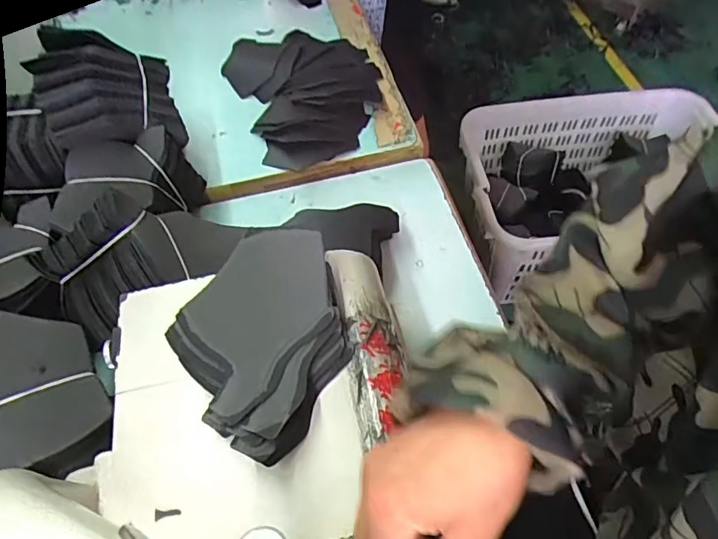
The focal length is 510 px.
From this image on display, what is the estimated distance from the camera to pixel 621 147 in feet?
5.263

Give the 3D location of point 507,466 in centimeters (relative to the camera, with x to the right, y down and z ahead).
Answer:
(7.3, 9.7, 25.1)

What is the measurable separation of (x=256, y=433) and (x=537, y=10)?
262.9cm

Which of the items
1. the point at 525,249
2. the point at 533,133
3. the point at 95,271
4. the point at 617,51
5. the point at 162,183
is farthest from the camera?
the point at 617,51

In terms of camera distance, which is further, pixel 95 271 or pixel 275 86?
pixel 275 86

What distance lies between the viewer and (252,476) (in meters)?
0.345

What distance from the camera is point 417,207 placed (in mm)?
646

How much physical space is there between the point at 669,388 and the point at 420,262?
28.9cm

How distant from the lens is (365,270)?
1.463ft

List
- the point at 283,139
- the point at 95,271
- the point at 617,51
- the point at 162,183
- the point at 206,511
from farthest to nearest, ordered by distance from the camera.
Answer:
the point at 617,51
the point at 283,139
the point at 162,183
the point at 95,271
the point at 206,511

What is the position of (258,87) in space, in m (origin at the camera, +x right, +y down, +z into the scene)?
(-0.149, -0.270, 0.757)

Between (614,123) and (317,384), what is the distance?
1.485m

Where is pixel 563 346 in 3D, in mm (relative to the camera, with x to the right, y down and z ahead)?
(107, 40, 268)

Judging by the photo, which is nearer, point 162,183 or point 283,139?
point 162,183

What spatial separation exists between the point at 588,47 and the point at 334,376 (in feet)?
8.373

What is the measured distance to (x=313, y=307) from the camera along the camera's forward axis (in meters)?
0.390

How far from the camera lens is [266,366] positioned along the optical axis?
1.186ft

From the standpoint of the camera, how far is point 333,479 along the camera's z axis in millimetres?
341

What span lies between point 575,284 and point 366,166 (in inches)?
17.02

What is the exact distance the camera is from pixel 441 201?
0.650 metres

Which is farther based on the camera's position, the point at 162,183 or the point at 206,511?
the point at 162,183

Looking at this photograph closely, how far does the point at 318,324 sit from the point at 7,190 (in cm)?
46.7

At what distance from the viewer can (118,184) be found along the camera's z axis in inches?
21.56
